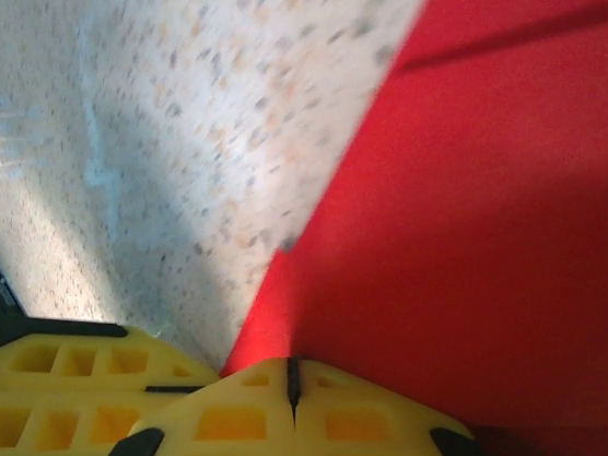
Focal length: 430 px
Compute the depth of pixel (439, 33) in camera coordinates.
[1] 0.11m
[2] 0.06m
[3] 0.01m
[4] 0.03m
[2] 0.06m
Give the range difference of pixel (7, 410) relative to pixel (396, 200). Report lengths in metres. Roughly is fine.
0.03m
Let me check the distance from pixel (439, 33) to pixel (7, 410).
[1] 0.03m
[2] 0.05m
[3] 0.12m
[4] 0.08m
[3] 0.12m
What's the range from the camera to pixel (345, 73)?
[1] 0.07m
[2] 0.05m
[1] 0.07m
